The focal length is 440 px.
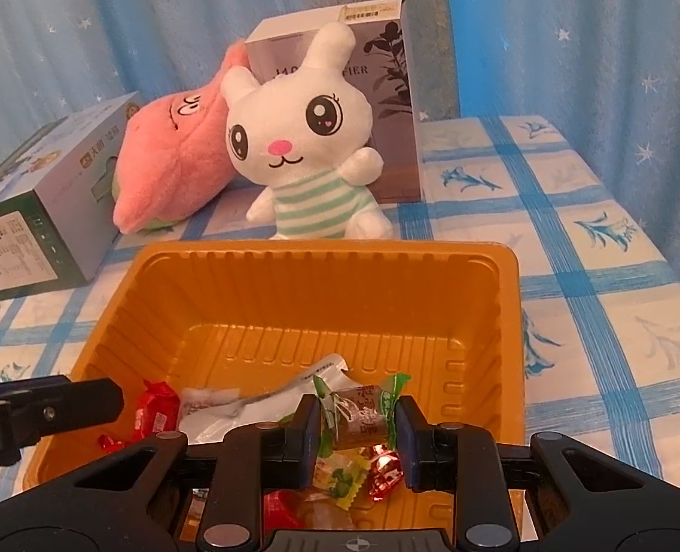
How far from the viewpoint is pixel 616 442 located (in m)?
0.219

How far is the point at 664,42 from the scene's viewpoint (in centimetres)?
38.8

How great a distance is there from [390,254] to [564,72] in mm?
422

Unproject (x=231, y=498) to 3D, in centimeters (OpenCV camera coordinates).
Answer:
(-1.8, 3.6, 6.5)

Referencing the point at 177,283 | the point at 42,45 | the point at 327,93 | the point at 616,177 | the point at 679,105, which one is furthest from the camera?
the point at 42,45

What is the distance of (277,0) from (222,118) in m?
0.294

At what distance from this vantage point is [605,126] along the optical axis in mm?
498

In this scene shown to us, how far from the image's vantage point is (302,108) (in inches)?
11.95

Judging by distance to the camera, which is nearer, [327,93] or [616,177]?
[327,93]

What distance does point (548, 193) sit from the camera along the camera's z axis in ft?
1.307

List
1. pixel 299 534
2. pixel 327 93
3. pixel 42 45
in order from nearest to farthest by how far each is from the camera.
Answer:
1. pixel 299 534
2. pixel 327 93
3. pixel 42 45

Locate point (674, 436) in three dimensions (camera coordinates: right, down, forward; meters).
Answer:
(0.209, 0.098, 0.208)

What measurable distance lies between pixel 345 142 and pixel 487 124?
0.298 metres

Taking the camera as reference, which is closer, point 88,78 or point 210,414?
point 210,414

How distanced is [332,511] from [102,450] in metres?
0.157

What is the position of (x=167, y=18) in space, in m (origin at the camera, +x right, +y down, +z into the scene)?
(-0.263, -0.392, 0.559)

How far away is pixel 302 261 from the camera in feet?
0.950

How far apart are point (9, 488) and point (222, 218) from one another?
34.6cm

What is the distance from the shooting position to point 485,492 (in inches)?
2.58

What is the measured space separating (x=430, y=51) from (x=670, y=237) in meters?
0.447

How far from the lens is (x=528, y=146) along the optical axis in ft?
1.553

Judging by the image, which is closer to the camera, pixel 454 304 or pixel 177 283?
pixel 454 304

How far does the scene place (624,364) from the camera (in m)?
0.253
